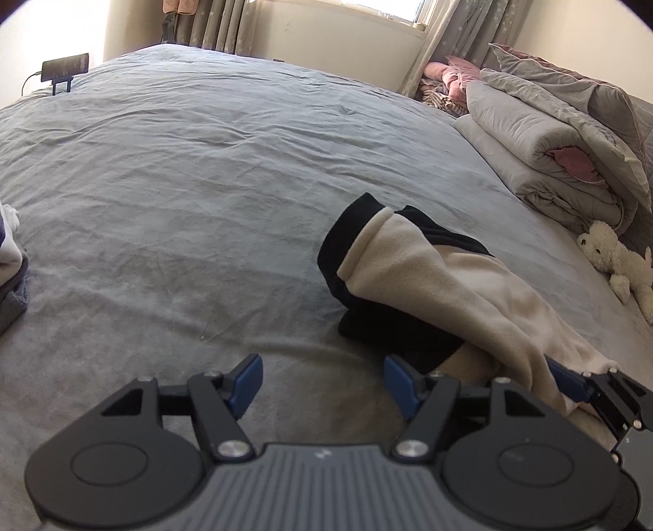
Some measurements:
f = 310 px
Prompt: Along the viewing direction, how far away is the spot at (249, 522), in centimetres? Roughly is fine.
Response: 4 cm

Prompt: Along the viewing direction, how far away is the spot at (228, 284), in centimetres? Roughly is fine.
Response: 23 cm

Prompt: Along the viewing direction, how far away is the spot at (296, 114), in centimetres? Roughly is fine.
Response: 57 cm

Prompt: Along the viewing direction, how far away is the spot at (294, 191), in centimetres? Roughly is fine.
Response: 34 cm

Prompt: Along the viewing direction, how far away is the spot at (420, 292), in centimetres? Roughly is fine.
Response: 16 cm

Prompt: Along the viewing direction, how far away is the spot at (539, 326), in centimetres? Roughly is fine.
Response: 23 cm

